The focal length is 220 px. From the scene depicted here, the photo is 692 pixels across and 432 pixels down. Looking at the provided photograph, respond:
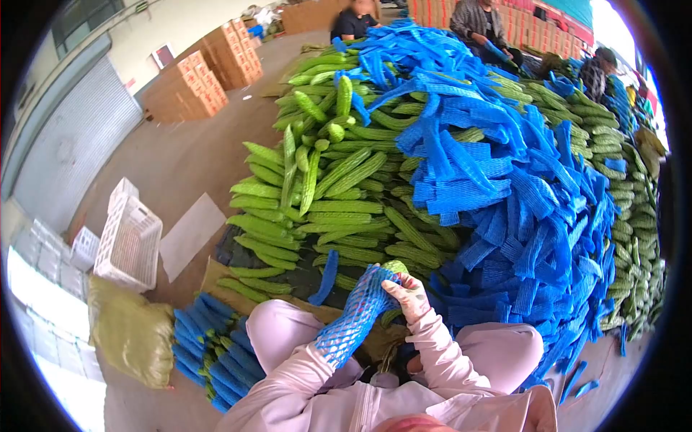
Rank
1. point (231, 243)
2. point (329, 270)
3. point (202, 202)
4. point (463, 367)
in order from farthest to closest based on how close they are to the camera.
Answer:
point (202, 202), point (231, 243), point (329, 270), point (463, 367)

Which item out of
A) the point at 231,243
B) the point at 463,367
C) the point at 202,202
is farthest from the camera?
the point at 202,202

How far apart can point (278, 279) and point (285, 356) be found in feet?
1.86

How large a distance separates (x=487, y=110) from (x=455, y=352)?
2.144 ft

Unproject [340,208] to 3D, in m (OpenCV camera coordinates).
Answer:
(0.011, -0.001, 0.788)

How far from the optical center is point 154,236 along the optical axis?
119.6 centimetres

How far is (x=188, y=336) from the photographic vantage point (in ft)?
2.15

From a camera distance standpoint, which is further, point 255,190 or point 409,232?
point 255,190

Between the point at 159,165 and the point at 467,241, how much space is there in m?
2.40

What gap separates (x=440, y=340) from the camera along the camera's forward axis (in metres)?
0.32

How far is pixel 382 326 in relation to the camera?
674mm

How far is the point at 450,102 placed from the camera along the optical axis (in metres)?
0.59

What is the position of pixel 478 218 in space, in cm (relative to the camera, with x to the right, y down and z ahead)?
(41.1, 2.6, 55.2)

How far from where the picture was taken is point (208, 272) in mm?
932

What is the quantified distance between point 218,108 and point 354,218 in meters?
2.25

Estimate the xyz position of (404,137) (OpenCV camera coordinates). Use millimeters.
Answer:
(213, -225, 652)

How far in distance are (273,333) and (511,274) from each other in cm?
59.0

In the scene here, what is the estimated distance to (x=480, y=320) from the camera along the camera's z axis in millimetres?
466

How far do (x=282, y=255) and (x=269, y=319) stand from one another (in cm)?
49.1

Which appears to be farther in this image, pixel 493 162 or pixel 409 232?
pixel 409 232

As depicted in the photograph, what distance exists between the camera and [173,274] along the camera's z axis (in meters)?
0.98

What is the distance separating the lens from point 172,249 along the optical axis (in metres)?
1.10
